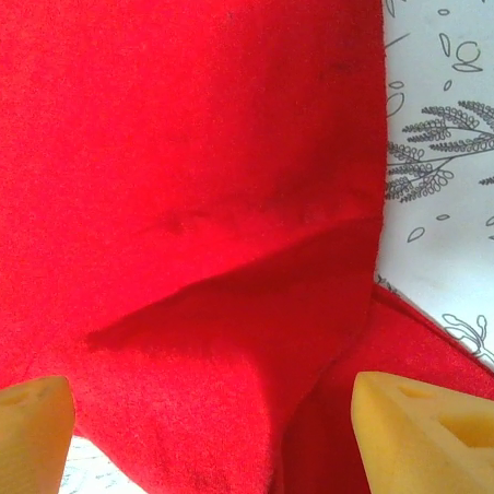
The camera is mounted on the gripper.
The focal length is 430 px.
Prompt: up/down in my cam frame to face the red cloth seen at (86, 143)
Response: up

Prompt: How much do the fingers need to go left or right to get in line with the red cloth seen at (86, 143)? Answer in mm. Use signs: + is right.
Response: -53

Prompt: How much approach distance remains between the fingertips and the red cloth seen at (86, 143)? Answer in mm.
Response: 116

